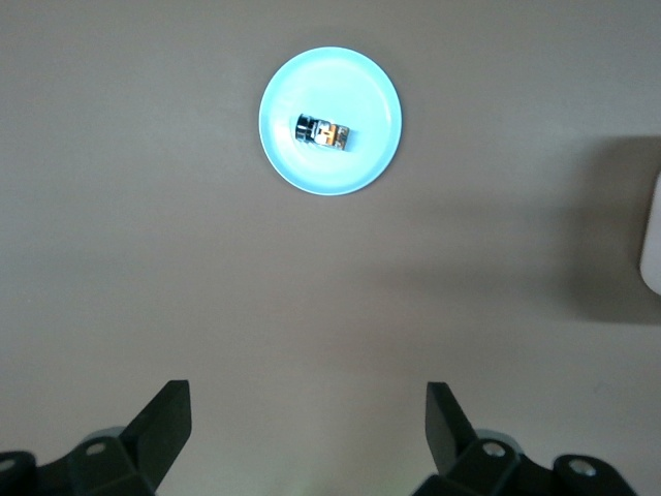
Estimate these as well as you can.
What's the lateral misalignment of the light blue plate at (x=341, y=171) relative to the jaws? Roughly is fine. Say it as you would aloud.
right: two centimetres
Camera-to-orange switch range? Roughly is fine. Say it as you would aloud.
fifty centimetres
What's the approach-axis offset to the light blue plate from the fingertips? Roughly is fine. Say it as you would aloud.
thirty-nine centimetres
